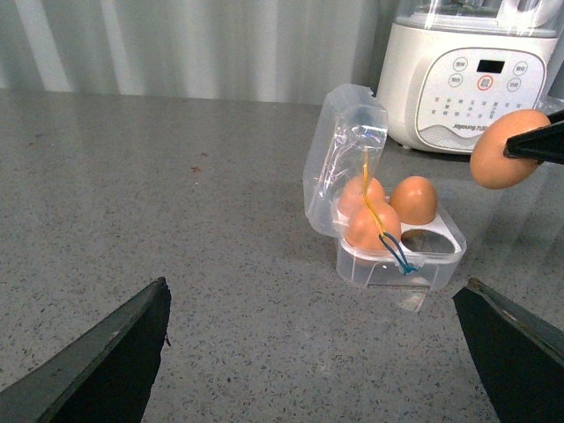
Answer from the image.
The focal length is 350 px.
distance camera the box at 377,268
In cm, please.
26.7
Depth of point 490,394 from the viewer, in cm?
9.0
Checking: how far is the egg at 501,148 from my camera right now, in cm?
23.4
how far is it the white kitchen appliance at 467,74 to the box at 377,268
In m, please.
0.324
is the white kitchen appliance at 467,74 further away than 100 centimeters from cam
no
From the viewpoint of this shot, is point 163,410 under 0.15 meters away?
no
